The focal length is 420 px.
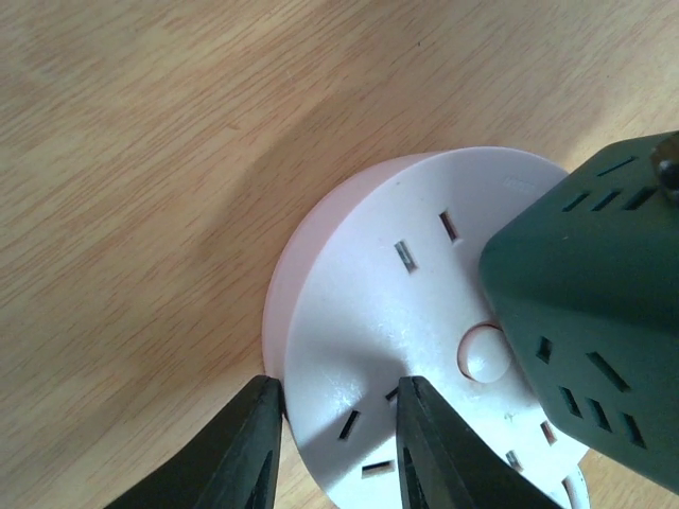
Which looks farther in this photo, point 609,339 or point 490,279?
point 490,279

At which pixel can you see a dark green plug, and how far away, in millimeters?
(594,319), 67 millimeters

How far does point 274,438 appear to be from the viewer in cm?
9.2

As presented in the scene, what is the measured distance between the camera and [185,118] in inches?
3.86

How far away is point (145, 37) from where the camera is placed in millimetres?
93

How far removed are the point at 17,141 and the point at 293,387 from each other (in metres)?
0.077

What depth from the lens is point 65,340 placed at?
9.4 centimetres

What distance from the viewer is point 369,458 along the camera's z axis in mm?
95

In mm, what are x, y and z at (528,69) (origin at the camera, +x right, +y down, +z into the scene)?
(64, -60, 136)

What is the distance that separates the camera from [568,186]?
3.60 inches

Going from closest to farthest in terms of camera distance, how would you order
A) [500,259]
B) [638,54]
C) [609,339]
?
[609,339] < [500,259] < [638,54]

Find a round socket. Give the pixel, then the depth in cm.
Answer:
(393,308), 9.2 cm

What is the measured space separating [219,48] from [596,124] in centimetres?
13.5

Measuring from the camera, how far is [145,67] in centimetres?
9.3

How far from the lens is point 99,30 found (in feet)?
0.292

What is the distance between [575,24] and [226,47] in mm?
121

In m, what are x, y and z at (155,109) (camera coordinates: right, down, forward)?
(-0.042, -0.033, 0.095)

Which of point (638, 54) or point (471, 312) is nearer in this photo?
point (471, 312)
